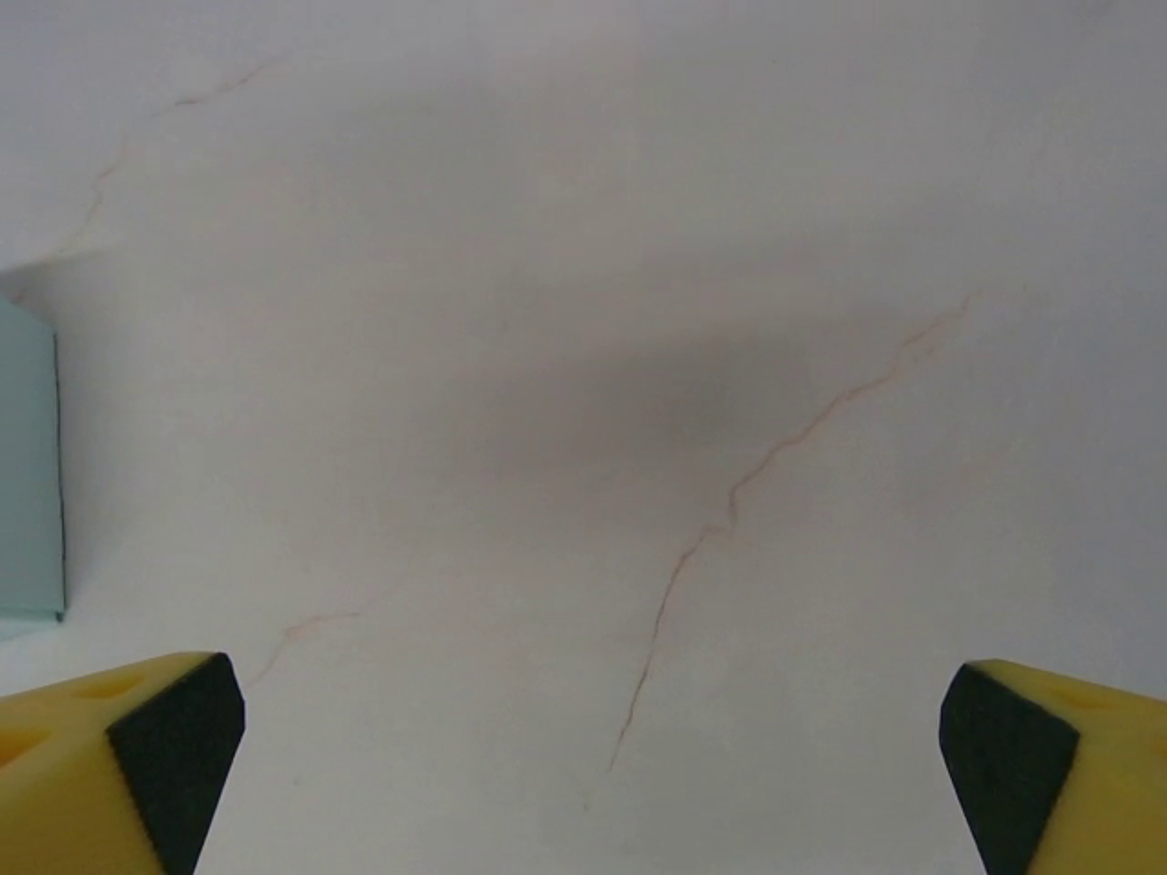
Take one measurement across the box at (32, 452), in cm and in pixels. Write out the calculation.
Physical size ≈ 10.4 cm
Edges: (32, 314), (32, 626)
Apparent size = 626 - 314 = 312 px
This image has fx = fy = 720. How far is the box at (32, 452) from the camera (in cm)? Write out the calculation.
Distance = focal length · physical size / apparent size = 720 · 10.4 / 312 = 24.0 cm
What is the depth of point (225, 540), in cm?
22.5
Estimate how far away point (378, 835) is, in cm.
19.7
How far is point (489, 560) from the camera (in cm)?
21.6
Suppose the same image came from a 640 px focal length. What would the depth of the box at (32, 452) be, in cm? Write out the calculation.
Distance = focal length · physical size / apparent size = 640 · 10.4 / 312 = 21.3 cm
